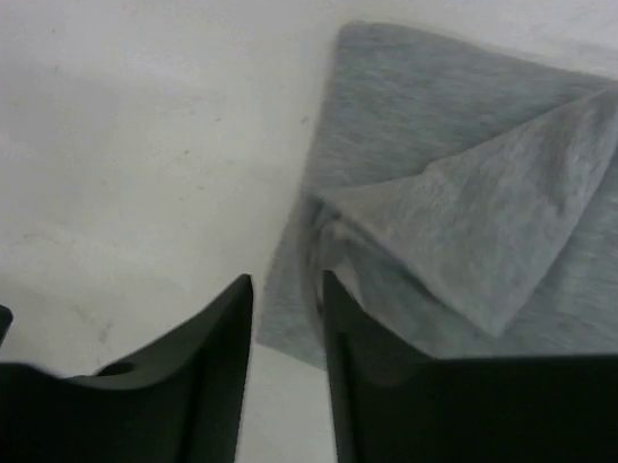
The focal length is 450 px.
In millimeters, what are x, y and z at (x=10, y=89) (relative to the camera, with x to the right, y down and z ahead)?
(-212, -101, 306)

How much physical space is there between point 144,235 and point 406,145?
0.174 m

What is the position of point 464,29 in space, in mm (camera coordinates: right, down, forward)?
(77, -99, 217)

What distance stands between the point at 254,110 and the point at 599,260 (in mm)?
188

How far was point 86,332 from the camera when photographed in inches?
12.18

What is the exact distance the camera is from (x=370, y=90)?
0.233 meters

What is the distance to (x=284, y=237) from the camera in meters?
0.257

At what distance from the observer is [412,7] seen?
0.731 ft

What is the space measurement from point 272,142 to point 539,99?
137 mm

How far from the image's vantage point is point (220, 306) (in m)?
0.114

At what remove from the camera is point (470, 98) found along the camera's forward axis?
219mm

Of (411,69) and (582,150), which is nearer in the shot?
(582,150)

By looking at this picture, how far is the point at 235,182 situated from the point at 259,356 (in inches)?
4.17

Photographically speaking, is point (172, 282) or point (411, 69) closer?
point (411, 69)

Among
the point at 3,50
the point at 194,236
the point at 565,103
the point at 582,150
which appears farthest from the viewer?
the point at 3,50

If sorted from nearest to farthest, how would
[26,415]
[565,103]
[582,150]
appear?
[26,415]
[582,150]
[565,103]

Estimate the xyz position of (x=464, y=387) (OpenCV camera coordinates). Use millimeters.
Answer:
(11, 11, 33)

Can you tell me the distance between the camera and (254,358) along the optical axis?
27.1cm

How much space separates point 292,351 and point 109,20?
236 millimetres

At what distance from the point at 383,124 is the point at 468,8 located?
6.8 cm

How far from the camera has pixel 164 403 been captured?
56 millimetres

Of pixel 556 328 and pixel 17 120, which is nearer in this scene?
pixel 556 328

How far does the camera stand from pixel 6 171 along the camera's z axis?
1.036 feet
